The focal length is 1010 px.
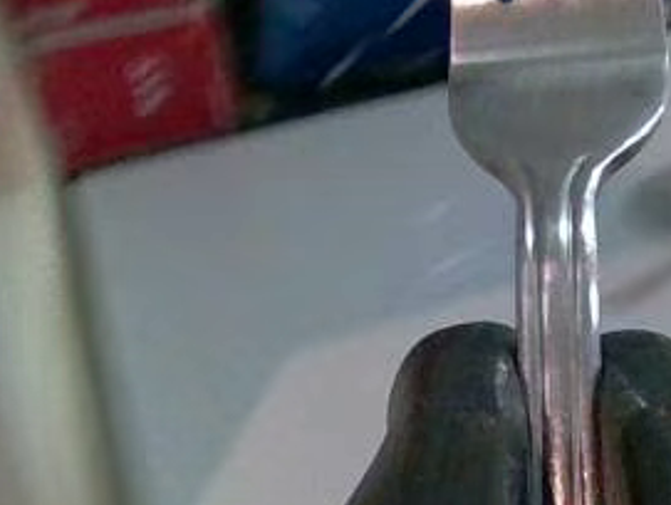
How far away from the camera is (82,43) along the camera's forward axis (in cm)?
87.8

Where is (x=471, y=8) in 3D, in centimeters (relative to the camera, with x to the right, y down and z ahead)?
(1.7, -3.0, 12.5)

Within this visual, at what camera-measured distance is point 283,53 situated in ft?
3.182

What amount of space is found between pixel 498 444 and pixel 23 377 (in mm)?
230

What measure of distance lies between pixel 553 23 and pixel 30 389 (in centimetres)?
20.5

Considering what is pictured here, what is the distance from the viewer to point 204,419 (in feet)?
1.382

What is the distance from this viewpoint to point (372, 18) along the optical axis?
93.1 centimetres

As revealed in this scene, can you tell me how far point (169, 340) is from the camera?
19.58 inches

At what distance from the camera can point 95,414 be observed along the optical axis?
445 millimetres

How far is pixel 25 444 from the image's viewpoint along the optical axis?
0.267 metres

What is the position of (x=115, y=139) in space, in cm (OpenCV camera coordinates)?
(-18.2, -9.4, 88.5)

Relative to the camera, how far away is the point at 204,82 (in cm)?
89.1

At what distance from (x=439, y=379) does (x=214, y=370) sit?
1.256 ft

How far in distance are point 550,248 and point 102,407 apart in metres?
0.371

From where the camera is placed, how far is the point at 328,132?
827 millimetres

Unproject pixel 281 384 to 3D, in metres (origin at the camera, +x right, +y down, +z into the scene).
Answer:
(-0.022, 0.057, 0.435)

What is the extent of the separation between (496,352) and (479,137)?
0.035 m
